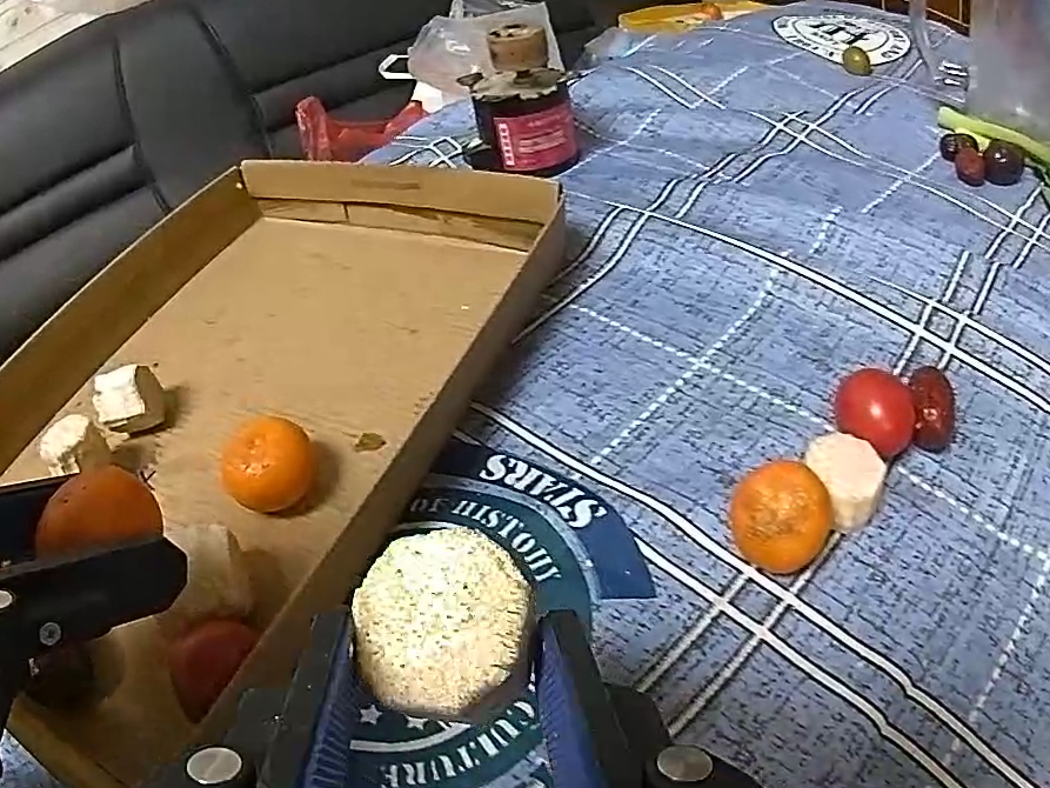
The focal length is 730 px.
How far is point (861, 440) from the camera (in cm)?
20.9
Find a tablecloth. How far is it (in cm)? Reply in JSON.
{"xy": [1011, 690], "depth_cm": 15.4}
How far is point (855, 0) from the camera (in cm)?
96.8
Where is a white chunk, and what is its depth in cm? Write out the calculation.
Pixel: (442, 618)
Edges: (426, 718), (459, 525)
Apparent span = √((459 − 426)² + (718 − 525)²) = 196 px
Real span ≈ 3.2 cm
Depth = focal length × real span ÷ apparent span = 730 × 3.2 ÷ 196 = 11.9 cm
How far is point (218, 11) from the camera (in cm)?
98.5
